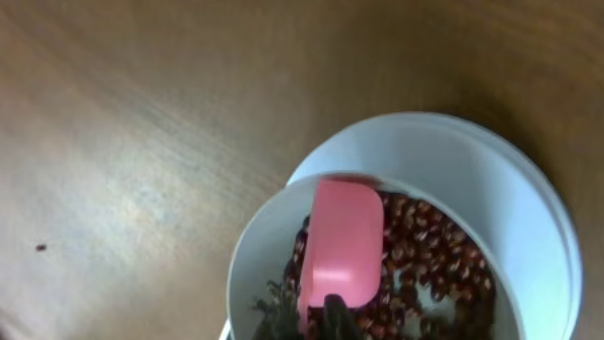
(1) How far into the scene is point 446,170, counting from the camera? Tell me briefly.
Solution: I'd estimate 186 millimeters.
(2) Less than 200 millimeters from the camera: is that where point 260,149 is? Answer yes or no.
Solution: No.
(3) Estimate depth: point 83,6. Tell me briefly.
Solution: Point 83,6 sits about 355 millimeters away.
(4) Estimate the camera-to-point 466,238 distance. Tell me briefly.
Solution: Roughly 179 millimeters from the viewpoint.
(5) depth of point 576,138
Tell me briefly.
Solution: Estimated at 196 millimeters.
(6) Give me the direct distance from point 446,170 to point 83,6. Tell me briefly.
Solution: About 324 millimeters apart.
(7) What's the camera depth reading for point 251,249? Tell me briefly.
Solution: The depth is 196 millimeters.
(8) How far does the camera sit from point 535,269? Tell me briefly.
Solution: I'd say 174 millimeters.
